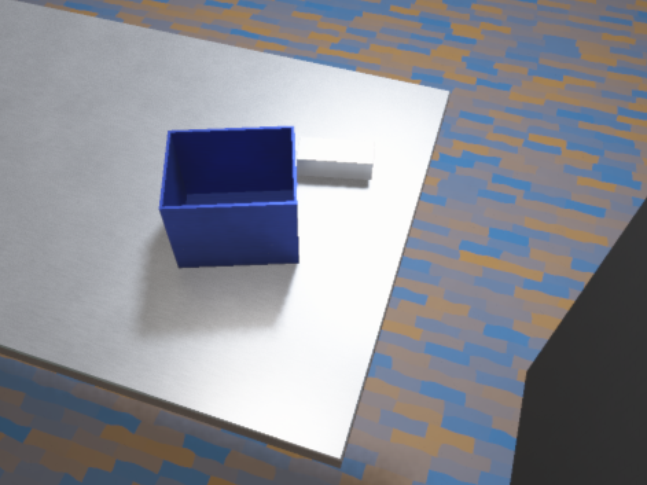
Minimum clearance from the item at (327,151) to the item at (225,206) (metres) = 0.023
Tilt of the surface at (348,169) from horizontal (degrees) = 89
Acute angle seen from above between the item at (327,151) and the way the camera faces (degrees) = 86
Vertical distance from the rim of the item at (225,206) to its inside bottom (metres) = 0.110
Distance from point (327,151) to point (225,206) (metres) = 0.199
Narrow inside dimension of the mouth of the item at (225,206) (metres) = 0.104
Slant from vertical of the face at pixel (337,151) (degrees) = 90
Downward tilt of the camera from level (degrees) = 56
